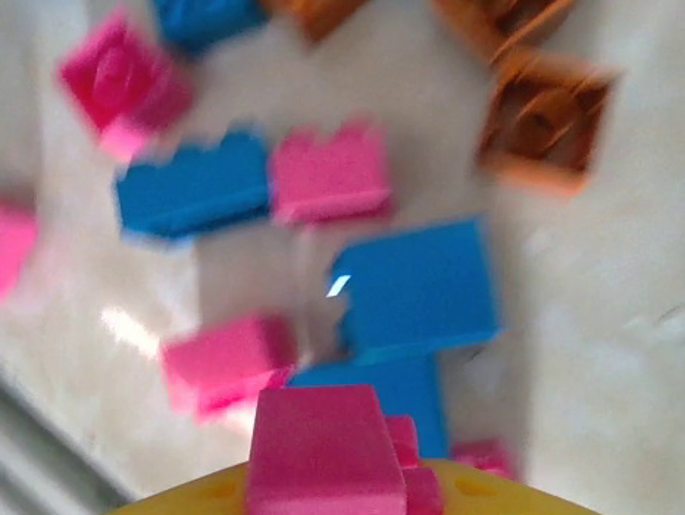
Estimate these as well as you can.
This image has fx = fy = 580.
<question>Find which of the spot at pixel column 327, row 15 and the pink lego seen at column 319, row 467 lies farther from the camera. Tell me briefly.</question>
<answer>Farther: the spot at pixel column 327, row 15</answer>
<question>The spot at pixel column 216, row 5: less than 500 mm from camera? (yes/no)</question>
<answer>Yes</answer>
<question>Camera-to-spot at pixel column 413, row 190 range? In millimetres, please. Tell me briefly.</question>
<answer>About 189 mm.</answer>
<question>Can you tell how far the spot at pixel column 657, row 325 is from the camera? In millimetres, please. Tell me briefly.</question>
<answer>Approximately 172 mm.</answer>
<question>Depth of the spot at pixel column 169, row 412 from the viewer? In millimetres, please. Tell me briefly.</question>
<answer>196 mm from the camera.</answer>
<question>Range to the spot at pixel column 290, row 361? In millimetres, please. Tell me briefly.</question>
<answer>Roughly 180 mm.</answer>
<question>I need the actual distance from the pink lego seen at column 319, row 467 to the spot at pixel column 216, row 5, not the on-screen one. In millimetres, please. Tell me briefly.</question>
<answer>Around 163 mm.</answer>
